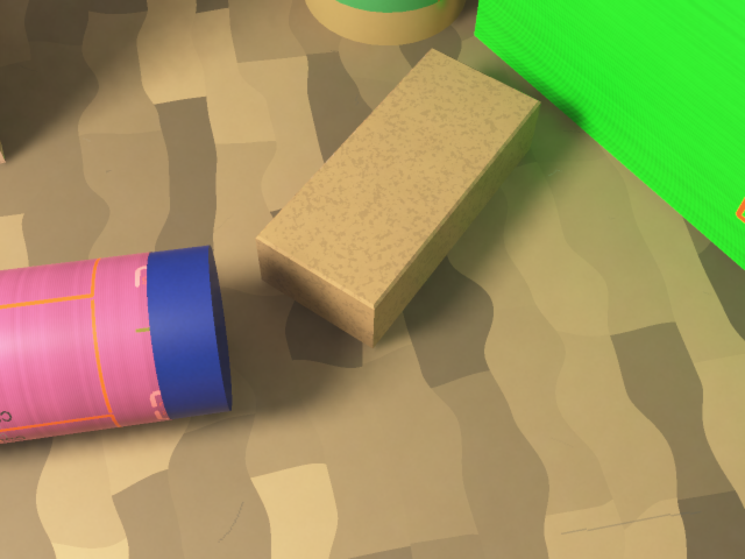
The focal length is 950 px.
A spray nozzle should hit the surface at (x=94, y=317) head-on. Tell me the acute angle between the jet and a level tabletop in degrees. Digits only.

76

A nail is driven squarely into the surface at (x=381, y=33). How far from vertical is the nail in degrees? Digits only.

90

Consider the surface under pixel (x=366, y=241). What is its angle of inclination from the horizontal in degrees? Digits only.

0

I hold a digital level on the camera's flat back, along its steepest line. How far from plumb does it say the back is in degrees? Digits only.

58

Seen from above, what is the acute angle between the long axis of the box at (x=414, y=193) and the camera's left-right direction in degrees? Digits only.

55

